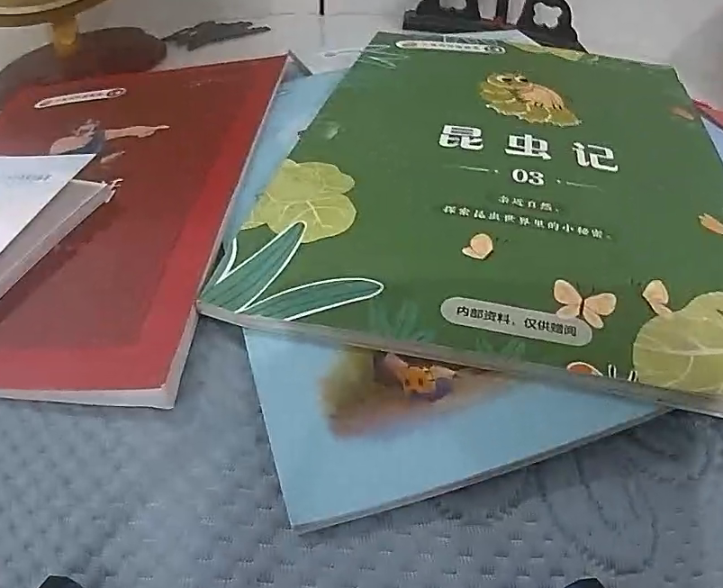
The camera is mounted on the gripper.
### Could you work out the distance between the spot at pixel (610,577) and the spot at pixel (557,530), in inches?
0.7

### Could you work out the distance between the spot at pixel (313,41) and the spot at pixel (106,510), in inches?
14.8

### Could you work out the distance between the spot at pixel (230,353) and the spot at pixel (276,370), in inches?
0.6

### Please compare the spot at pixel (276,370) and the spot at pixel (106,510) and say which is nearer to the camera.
spot at pixel (106,510)

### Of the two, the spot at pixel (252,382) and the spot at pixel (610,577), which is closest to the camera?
spot at pixel (610,577)

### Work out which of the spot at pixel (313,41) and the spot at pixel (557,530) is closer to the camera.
spot at pixel (557,530)

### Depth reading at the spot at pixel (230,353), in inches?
5.7

